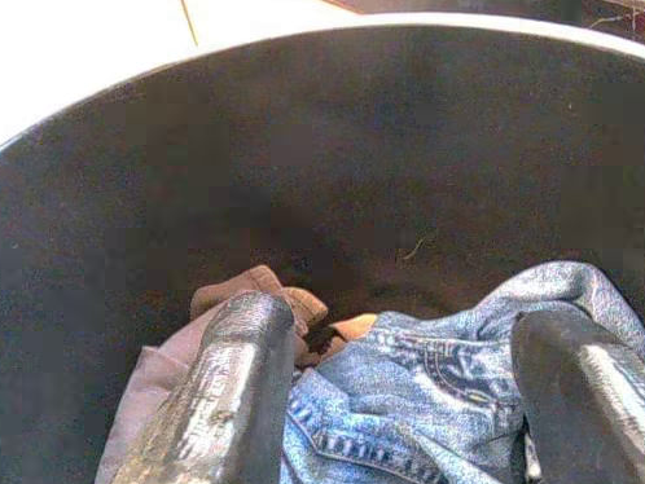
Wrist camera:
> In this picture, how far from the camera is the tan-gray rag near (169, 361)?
26.7 cm.
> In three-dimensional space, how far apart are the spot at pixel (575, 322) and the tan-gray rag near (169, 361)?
22.3 cm.
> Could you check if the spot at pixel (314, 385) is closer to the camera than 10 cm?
No.
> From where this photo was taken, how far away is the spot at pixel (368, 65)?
23.0 cm.
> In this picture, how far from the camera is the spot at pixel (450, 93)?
23.4 cm.
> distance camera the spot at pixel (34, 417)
22.7 cm.
